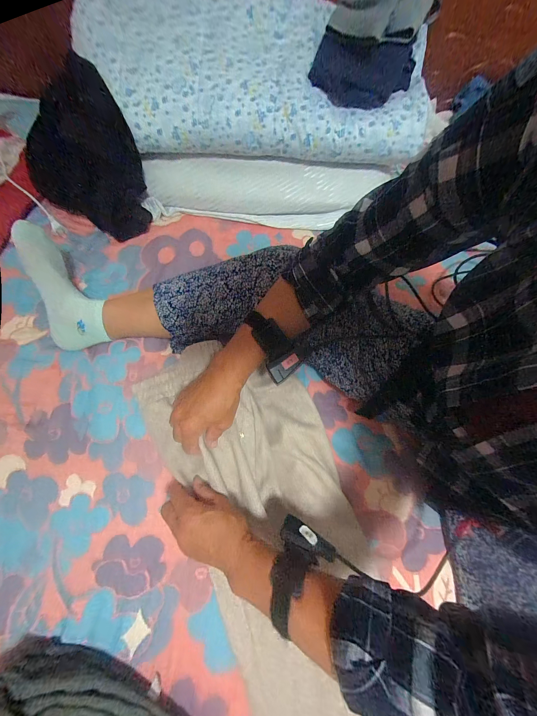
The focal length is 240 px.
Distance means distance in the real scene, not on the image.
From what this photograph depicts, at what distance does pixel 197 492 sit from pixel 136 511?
0.140 meters

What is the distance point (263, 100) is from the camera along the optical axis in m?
0.440

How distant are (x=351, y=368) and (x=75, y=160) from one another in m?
0.704

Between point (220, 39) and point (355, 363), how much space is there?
0.623 m

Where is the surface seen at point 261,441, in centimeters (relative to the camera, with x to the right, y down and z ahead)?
(-1.3, 14.6, 42.3)

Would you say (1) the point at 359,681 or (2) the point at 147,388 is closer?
(1) the point at 359,681

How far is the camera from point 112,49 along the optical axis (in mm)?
435

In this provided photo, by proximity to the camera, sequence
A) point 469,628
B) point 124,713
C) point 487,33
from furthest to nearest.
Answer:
point 487,33 → point 124,713 → point 469,628

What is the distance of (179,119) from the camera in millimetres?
452

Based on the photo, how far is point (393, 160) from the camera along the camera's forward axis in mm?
513

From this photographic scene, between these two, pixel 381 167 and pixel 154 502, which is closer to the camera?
pixel 154 502

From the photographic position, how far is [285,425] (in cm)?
42.1

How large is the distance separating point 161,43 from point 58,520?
2.769 ft

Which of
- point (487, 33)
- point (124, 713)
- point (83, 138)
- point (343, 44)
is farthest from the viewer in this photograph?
point (487, 33)

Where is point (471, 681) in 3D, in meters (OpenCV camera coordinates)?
(0.139, 0.222, 0.166)

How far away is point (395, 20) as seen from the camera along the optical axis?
0.417m

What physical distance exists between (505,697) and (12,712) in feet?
1.657

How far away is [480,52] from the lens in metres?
0.607

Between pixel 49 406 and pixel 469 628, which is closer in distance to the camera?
pixel 469 628

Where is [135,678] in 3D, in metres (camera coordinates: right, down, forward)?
(-0.183, 0.439, 0.332)

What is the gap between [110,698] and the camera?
12.24 inches

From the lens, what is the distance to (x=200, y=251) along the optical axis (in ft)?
1.830

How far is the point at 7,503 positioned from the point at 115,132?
2.272 feet
